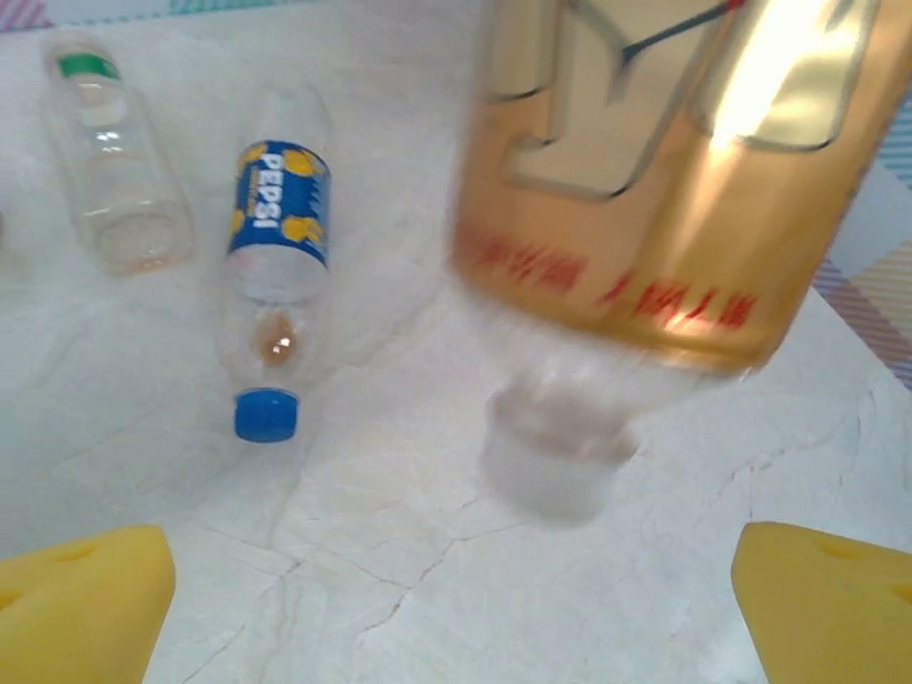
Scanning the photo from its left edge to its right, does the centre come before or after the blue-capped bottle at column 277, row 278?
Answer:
after
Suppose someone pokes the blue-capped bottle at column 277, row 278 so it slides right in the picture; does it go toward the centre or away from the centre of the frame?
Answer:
toward the centre
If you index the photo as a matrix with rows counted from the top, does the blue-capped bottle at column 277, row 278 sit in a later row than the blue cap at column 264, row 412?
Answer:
no
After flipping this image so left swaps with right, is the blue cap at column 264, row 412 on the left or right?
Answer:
right
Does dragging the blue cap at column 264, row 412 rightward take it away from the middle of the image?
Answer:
no
